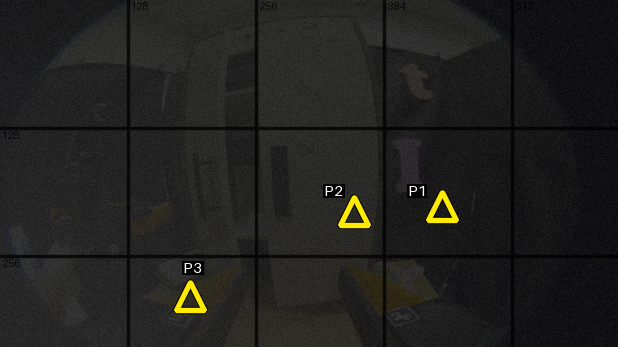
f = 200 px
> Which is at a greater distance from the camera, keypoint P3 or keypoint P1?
keypoint P1
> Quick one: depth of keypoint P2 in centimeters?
41.9 cm
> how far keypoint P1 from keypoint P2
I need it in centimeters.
82.2 cm
